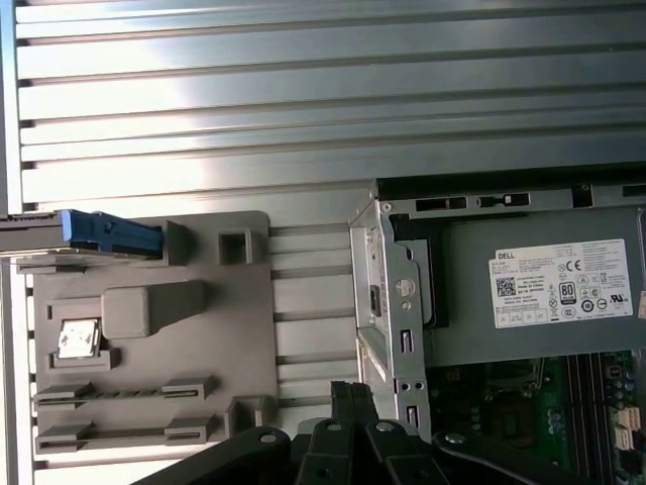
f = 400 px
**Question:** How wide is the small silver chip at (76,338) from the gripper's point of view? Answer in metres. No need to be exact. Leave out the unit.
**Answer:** 0.03

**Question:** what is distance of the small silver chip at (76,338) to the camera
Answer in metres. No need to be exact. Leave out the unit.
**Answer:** 0.35

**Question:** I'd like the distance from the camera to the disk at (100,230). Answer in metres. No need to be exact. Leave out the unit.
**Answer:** 0.23

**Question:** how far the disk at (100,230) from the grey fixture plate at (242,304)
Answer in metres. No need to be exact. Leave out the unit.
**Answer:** 0.16

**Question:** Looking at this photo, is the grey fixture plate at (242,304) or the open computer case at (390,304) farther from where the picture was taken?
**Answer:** grey fixture plate

